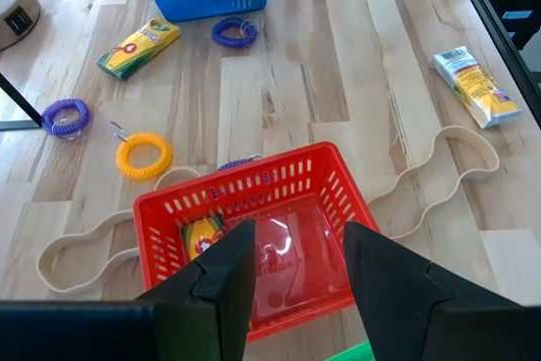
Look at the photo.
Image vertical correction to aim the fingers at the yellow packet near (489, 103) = Up
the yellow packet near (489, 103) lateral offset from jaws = 19.6 centimetres right
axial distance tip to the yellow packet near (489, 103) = 21.4 centimetres
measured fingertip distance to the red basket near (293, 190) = 16.6 centimetres
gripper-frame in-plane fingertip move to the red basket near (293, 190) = 0.9 centimetres right / 4.4 centimetres down
